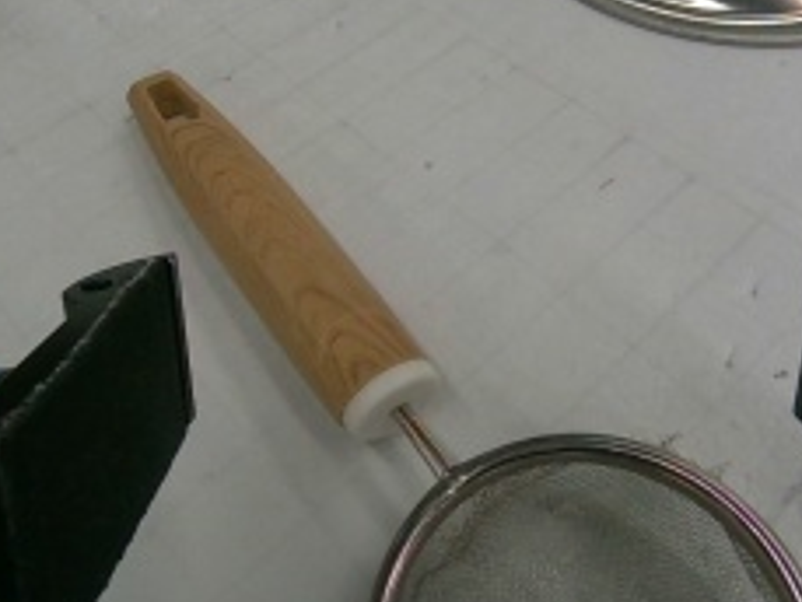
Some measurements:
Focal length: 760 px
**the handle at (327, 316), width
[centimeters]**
Best guess: 2.1 centimeters.

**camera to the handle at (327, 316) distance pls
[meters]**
0.145 meters from the camera.

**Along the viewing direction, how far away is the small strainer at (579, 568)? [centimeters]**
The depth is 13.4 centimeters.

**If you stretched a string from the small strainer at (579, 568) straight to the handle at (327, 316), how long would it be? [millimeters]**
It comes to 64 millimeters.

